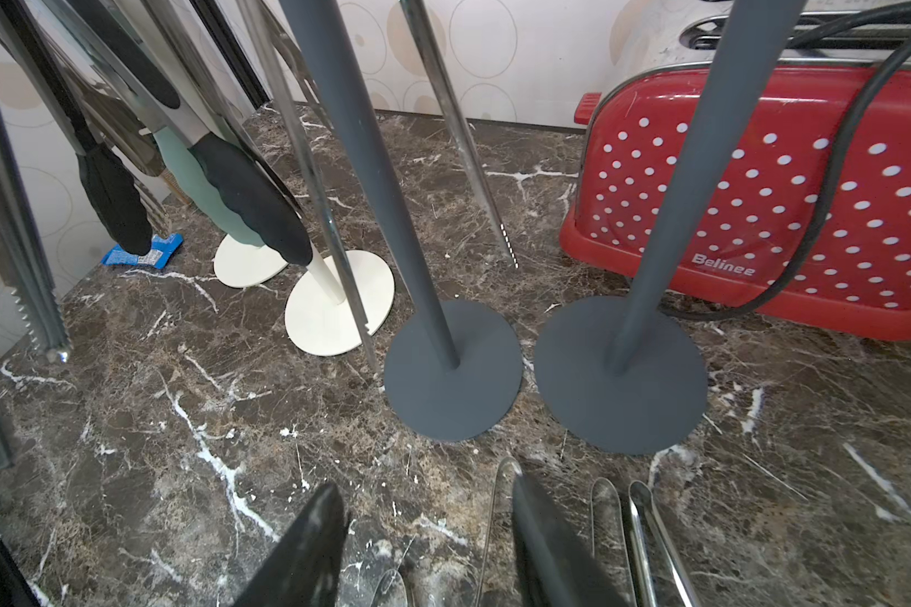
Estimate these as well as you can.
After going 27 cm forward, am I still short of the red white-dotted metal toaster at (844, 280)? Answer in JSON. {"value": false}
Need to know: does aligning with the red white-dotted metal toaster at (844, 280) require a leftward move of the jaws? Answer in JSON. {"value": false}
